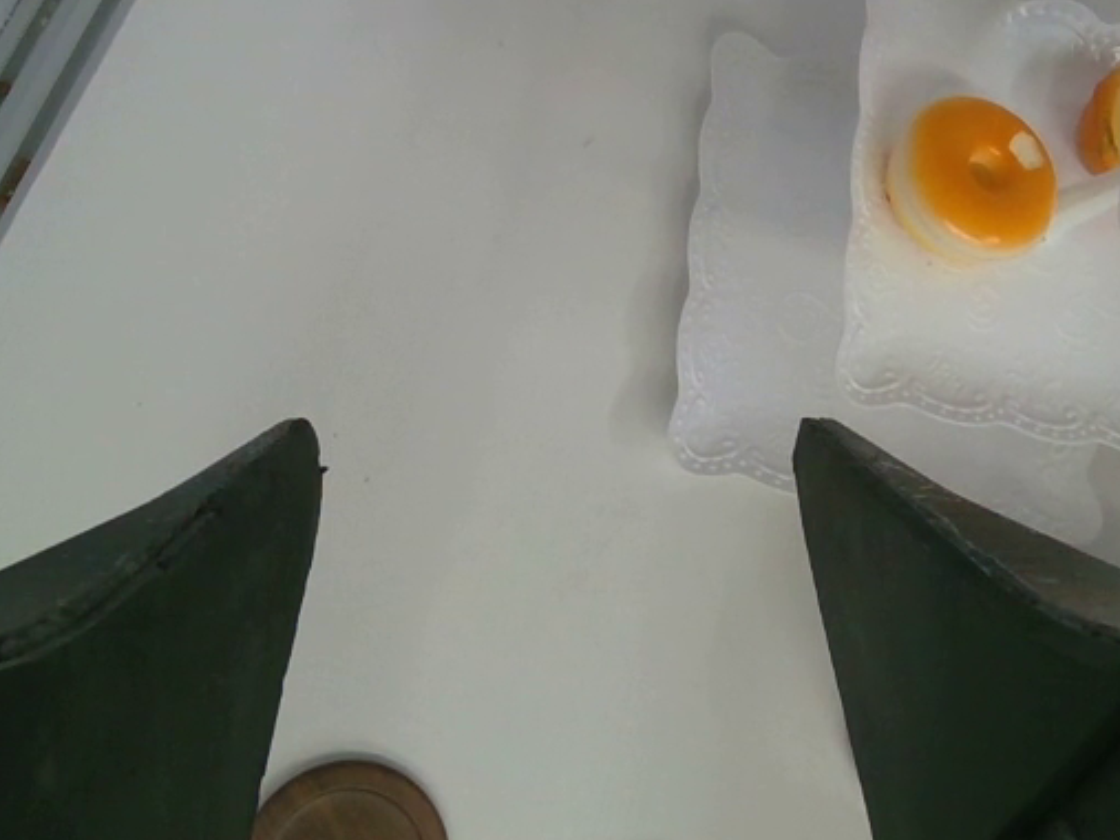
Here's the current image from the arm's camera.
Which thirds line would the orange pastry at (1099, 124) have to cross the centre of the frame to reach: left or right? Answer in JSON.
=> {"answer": "left"}
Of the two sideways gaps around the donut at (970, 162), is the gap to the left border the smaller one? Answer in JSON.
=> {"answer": "no"}
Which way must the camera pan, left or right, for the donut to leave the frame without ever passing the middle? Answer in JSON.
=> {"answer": "left"}
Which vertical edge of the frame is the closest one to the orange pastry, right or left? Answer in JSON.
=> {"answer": "right"}
